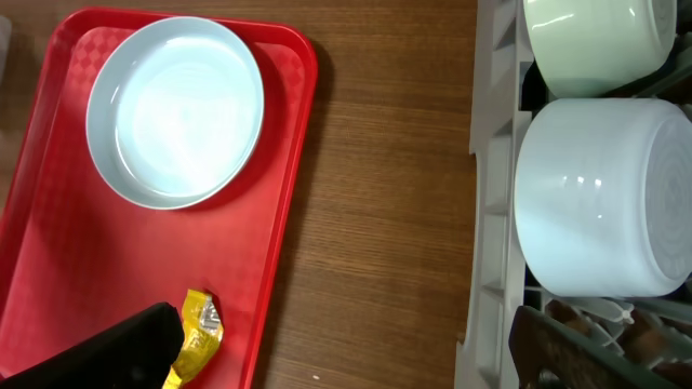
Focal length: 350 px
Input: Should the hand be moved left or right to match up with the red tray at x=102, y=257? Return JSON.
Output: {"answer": "left"}
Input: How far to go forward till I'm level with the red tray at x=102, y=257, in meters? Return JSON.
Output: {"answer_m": 0.215}
